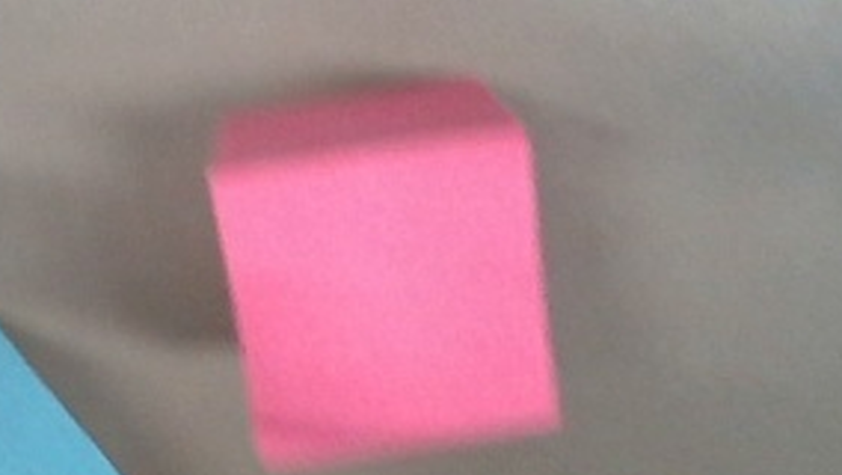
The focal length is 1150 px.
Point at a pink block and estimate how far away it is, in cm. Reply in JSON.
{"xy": [378, 215], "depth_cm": 21.7}
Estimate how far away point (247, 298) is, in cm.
22.1
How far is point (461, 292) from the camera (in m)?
0.221
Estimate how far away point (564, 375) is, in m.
0.288
